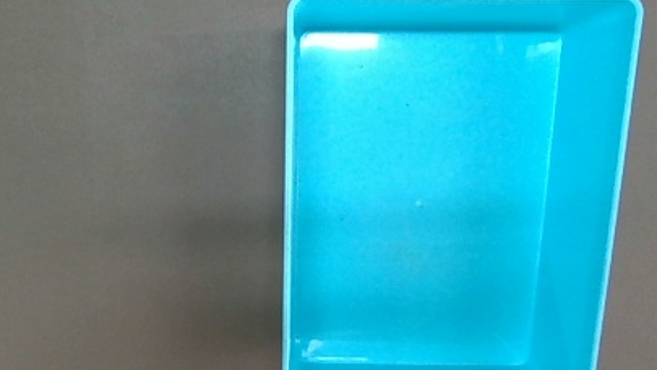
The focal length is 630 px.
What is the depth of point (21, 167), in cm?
55.4
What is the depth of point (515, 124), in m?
0.530
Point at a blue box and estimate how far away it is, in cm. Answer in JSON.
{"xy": [458, 122], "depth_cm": 53.2}
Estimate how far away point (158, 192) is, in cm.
55.6
